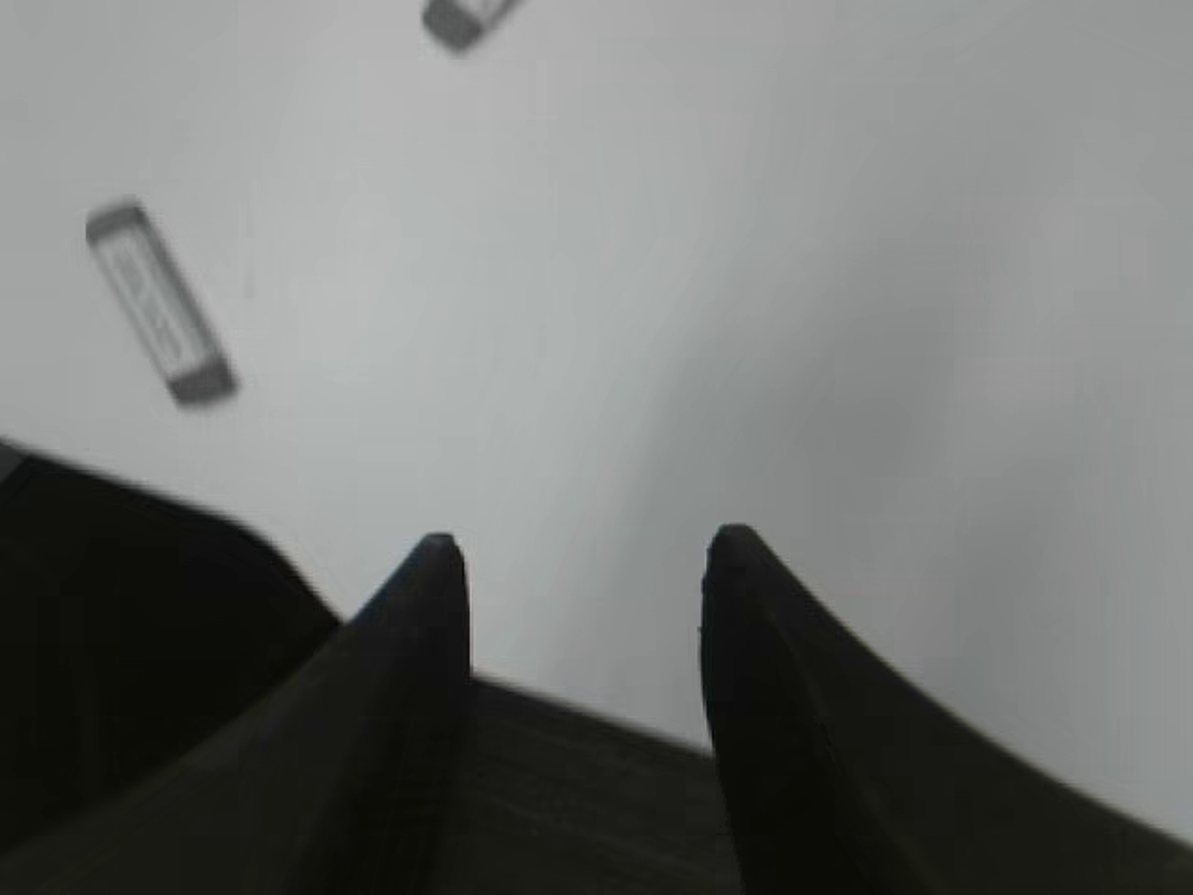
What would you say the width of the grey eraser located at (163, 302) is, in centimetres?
1.8 centimetres
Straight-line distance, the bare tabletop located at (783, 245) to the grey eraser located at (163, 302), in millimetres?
175 millimetres
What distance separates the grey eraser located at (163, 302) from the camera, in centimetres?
25.1 centimetres
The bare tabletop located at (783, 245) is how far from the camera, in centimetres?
27.0 centimetres
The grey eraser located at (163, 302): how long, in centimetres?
5.9 centimetres
